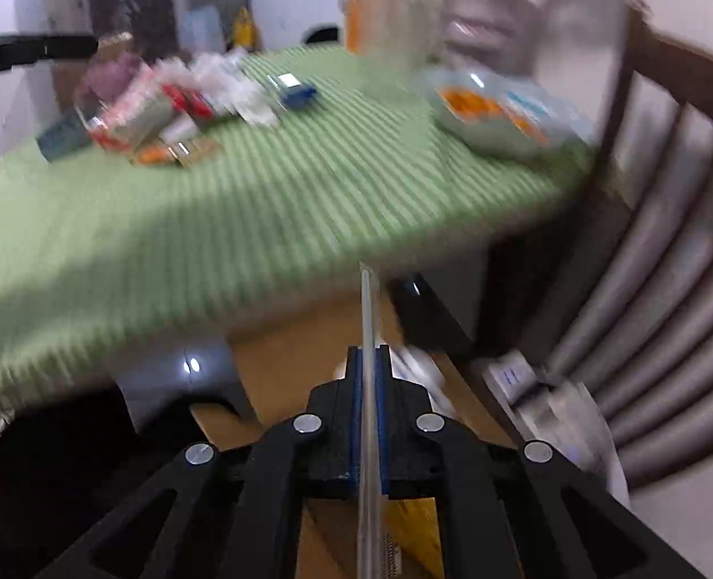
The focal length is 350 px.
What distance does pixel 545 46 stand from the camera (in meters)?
0.394

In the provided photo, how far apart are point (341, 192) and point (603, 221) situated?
0.305 metres

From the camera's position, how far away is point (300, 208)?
0.923ft

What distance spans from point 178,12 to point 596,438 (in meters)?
5.008

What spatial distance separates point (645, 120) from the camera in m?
0.246

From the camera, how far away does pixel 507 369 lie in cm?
48.1

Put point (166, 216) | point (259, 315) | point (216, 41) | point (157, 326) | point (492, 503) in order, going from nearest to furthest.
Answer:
point (492, 503) < point (157, 326) < point (259, 315) < point (166, 216) < point (216, 41)

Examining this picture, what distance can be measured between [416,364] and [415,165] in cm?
19.1

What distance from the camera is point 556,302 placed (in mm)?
420

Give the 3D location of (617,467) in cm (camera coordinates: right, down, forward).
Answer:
(33.4, 24.1, 31.0)

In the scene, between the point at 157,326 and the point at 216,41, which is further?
the point at 216,41

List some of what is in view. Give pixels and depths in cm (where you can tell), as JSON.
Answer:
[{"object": "thin clear straw-like tube", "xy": [368, 322]}, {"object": "cardboard box", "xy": [281, 361], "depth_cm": 27.5}]

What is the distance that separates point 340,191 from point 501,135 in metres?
0.171

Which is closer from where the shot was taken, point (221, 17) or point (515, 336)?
point (515, 336)

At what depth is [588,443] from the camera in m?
0.390

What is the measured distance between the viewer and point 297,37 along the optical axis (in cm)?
141.9

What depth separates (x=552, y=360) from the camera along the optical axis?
45.6cm

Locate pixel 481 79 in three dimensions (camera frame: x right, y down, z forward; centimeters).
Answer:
(17.6, -29.7, 40.3)
